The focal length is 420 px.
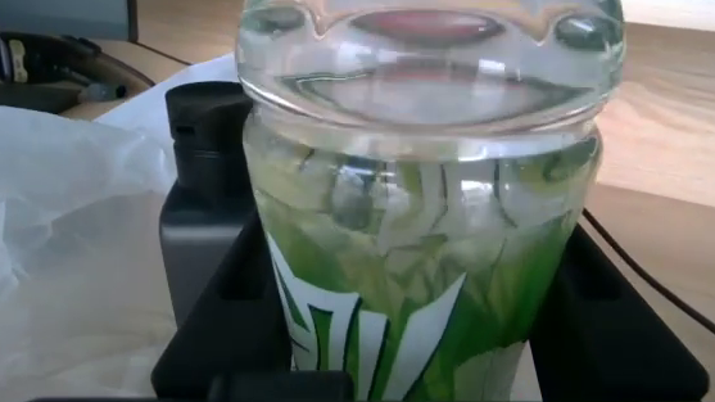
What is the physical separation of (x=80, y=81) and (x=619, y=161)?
2.089 feet

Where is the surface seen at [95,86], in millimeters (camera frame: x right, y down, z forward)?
(-325, -143, 533)

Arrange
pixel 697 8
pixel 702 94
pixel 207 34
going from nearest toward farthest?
pixel 697 8 → pixel 702 94 → pixel 207 34

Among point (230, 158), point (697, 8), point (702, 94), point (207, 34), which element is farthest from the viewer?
point (207, 34)

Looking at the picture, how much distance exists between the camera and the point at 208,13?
1.495 ft

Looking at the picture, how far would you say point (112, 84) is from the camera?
0.551 metres

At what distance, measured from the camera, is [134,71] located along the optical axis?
1.738 feet

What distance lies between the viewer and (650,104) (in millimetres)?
338

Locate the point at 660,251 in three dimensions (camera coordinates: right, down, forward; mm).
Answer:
(236, 39, 319)

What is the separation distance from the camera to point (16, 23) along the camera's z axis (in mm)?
386

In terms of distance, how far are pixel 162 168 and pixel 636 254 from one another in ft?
1.079

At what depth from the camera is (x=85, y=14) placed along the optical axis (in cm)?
37.5

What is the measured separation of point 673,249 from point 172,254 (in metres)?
0.356

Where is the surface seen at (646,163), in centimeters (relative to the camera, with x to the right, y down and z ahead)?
(25.7, -3.3, 36.2)

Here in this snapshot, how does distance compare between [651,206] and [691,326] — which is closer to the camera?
[691,326]

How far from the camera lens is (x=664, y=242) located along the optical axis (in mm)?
328

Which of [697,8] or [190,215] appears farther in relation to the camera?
[697,8]

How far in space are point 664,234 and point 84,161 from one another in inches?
15.70

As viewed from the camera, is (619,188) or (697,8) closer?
(697,8)

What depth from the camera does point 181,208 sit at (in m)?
0.152

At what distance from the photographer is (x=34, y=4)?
378mm

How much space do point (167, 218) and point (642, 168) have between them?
0.389 meters
